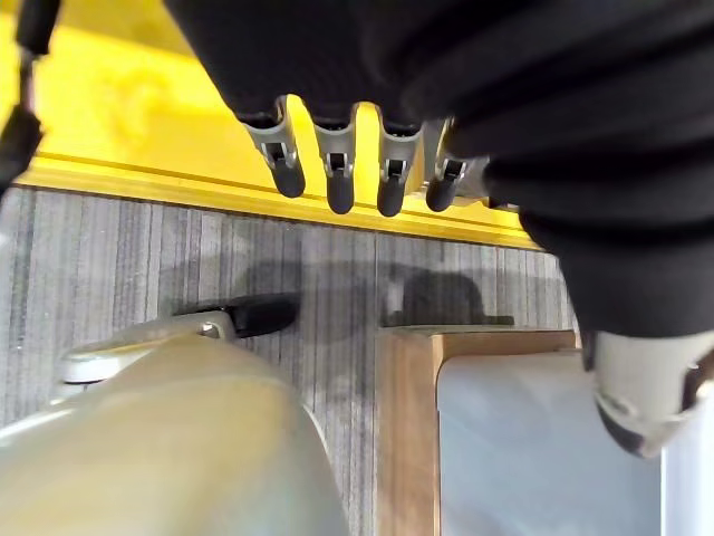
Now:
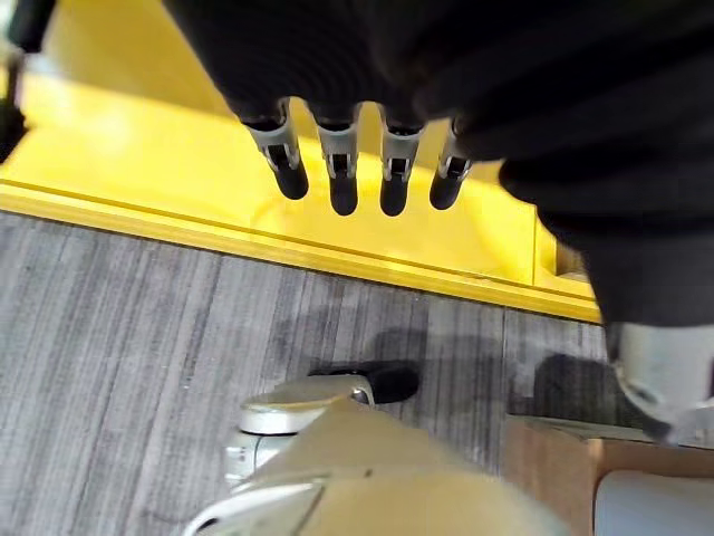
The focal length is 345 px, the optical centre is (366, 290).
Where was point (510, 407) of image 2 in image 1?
[383, 321]
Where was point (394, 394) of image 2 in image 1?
[270, 326]
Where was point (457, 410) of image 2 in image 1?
[336, 332]
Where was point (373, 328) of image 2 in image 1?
[242, 263]
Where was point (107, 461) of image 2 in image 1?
out of view
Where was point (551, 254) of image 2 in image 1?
hidden
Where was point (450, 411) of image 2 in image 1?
[328, 334]
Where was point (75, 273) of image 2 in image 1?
out of view
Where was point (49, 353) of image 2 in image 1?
out of view
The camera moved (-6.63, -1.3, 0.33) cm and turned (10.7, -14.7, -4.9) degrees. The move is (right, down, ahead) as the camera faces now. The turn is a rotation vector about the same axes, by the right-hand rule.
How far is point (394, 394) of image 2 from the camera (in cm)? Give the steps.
In image 1: (270, 326)
Lens distortion: small
With the camera's turn undone = (270, 326) rotated by (-10.7, 14.7, 4.9) degrees = (354, 386)
Shift in x = 354 - 394 = -40 px
Pixels from centre = 354 - 366 = -12 px
Depth = (focal length · move right - pixels from centre · move ahead) / shift = (345 · (-6.63) - (-12) · 0.33) / (-40) = (-2287.35 - (-3.96)) / (-40) = -2283.39 / (-40) = 57.1 cm
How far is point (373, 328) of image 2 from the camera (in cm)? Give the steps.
In image 1: (242, 263)
Lens distortion: small
With the camera's turn undone = (242, 263) rotated by (-10.7, 14.7, 4.9) degrees = (335, 321)
Shift in x = 335 - 373 = -38 px
Pixels from centre = 335 - 366 = -31 px
Depth = (focal length · move right - pixels from centre · move ahead) / shift = (345 · (-6.63) - (-31) · 0.33) / (-38) = (-2287.35 - (-10.23)) / (-38) = -2277.12 / (-38) = 59.9 cm
